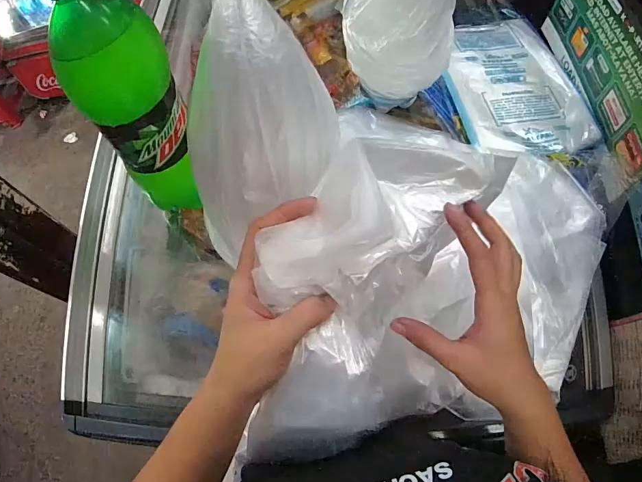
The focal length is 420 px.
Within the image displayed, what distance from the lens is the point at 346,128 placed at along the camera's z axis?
20.88 inches

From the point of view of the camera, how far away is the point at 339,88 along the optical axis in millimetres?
698

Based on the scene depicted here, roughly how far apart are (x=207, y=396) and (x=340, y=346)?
88 millimetres

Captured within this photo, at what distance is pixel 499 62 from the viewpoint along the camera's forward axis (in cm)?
53.6

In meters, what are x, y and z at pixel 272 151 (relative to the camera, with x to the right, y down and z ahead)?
(-0.027, -0.052, 0.238)

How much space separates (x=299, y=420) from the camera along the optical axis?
0.246 metres

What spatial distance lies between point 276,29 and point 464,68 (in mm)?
427

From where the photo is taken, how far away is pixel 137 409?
0.434 metres

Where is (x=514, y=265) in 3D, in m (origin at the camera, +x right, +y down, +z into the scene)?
(0.139, 0.016, 0.280)

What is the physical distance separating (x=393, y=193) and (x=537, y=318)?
23.8 centimetres

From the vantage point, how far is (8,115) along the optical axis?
1569 millimetres

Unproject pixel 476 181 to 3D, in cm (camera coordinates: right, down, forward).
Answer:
(11.2, -4.3, 28.5)

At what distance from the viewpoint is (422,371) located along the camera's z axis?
0.282 meters

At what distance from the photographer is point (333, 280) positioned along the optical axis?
24.8 cm

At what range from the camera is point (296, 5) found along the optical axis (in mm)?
725
